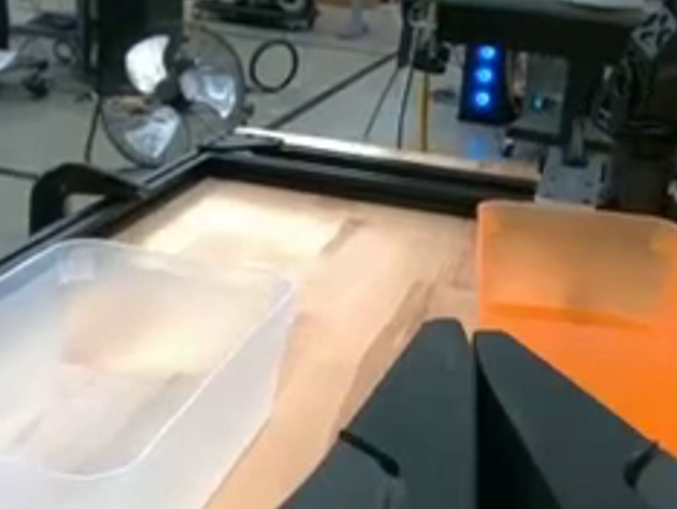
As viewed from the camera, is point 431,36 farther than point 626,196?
Yes

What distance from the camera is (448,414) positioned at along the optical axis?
0.266 feet

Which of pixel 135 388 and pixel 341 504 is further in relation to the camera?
pixel 135 388

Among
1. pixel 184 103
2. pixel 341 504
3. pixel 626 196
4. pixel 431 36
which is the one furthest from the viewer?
pixel 184 103

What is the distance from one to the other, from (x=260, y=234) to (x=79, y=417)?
27.4 cm

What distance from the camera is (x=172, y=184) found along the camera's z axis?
76.9 centimetres

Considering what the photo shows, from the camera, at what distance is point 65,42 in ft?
14.200

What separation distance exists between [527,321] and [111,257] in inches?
8.74

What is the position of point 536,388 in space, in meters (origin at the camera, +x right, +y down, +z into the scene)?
(0.018, 0.012, 0.087)

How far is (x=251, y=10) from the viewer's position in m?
4.762

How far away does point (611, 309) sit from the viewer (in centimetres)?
56.2

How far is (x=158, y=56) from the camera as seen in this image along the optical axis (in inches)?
134.82

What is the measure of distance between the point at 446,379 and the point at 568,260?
51.1cm

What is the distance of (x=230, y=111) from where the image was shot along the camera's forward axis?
3.402 meters

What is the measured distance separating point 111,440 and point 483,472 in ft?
1.248

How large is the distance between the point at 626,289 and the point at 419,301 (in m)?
0.130

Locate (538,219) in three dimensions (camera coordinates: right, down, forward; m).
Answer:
(0.128, -0.023, 0.592)

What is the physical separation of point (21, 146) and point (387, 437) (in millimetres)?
3589

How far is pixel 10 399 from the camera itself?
45.0 cm

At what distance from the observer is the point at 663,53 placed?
674mm

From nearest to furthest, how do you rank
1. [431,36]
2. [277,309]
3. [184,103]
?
[277,309] < [431,36] < [184,103]

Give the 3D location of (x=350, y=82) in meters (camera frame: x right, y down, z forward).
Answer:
(0.055, -0.724, 3.941)
